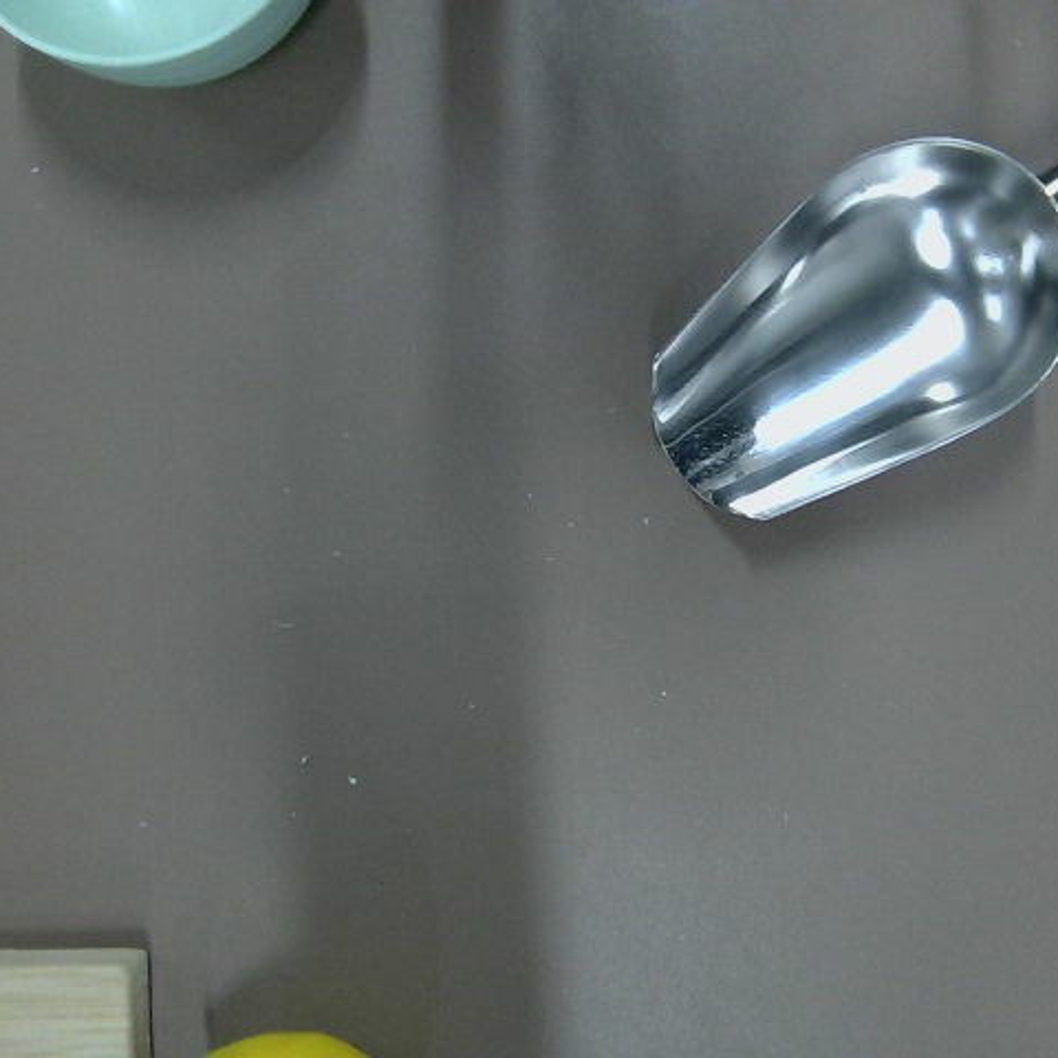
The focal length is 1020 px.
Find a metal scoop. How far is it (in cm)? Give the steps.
Location: (900, 314)
Edge pixels: (937, 140), (1047, 371)
Span in the image = √((1047 - 937)² + (371 - 140)²) = 256 px
True span ≈ 8.6 cm
Depth = focal length × true span / span in the image = 1020 × 8.6 / 256 = 34.3 cm
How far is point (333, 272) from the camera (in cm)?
38.2
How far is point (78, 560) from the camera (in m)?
0.380
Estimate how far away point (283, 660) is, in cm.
37.5
